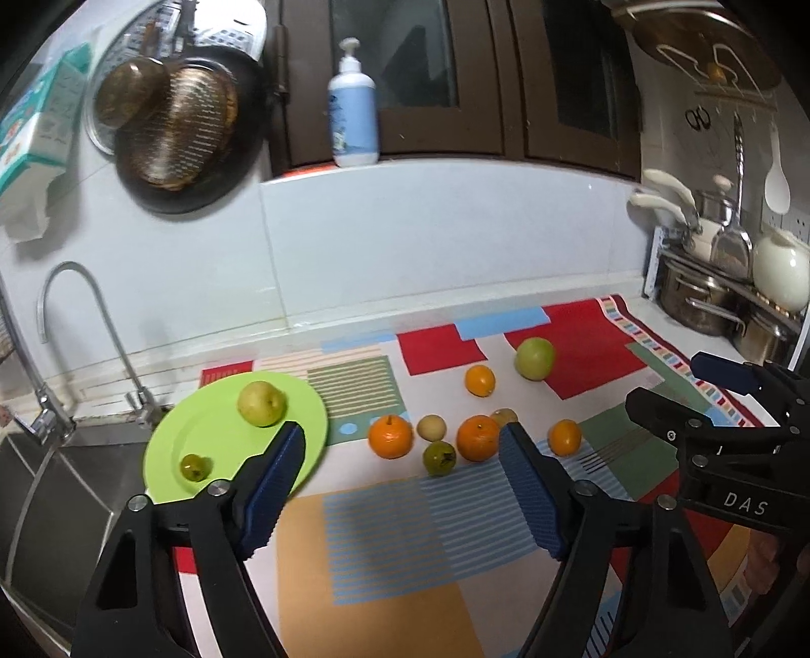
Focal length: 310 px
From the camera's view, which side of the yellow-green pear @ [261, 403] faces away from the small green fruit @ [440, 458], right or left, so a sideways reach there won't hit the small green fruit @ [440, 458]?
left
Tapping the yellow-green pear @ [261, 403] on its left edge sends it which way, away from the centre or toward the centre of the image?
toward the centre
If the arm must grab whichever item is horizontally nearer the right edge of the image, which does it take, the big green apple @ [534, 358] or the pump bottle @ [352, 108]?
the big green apple
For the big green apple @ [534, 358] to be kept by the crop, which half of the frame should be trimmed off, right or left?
left
